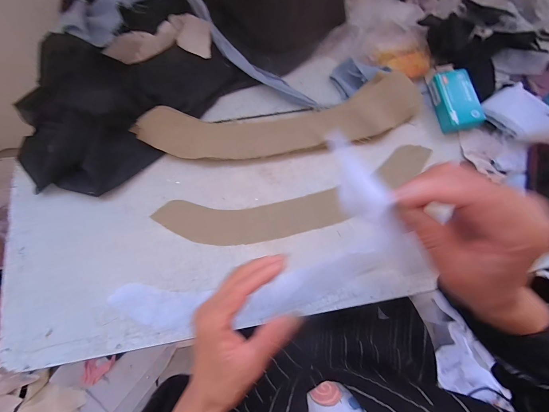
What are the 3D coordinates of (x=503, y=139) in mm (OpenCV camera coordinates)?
(392, -113, 434)

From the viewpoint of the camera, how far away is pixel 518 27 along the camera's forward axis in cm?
40.4

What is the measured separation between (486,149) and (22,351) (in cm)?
77.6

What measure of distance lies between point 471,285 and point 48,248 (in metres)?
0.522

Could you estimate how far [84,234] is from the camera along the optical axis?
1.306 feet

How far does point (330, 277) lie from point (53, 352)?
40.4cm

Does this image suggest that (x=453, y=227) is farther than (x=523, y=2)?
No

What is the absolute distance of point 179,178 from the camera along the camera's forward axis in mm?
419

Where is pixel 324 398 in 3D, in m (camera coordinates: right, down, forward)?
(0.049, 0.187, 0.246)

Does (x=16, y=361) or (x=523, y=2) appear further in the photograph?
(x=523, y=2)

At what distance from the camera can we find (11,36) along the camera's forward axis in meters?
1.028

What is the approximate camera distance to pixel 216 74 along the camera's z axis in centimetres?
45.7

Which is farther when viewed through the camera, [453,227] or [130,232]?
[130,232]

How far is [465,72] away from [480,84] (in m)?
0.079

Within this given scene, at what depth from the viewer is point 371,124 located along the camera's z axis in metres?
0.433

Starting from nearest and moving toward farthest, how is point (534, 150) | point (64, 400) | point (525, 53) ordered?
point (534, 150), point (525, 53), point (64, 400)

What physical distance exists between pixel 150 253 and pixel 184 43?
1.226 ft

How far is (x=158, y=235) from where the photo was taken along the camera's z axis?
40.0cm

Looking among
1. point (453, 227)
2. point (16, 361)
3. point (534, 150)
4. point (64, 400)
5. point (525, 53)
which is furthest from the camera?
point (64, 400)

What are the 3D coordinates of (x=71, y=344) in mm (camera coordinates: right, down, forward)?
(-283, 193, 353)

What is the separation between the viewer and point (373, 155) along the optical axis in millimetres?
441

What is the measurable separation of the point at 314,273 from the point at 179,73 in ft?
1.347

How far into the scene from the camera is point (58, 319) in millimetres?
365
